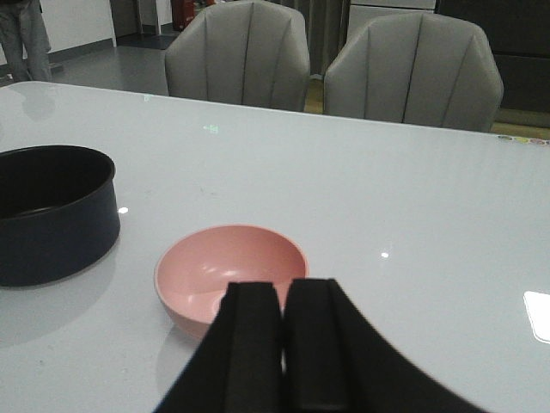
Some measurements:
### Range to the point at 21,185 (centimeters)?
52.5 cm

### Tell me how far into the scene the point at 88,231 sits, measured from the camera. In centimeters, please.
44.6 cm

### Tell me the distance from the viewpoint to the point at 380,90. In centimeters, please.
128.3 cm

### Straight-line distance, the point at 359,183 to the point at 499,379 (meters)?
0.351 m

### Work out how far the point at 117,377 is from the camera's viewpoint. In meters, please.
0.346 m

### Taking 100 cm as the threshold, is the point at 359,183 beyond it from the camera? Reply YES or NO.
NO

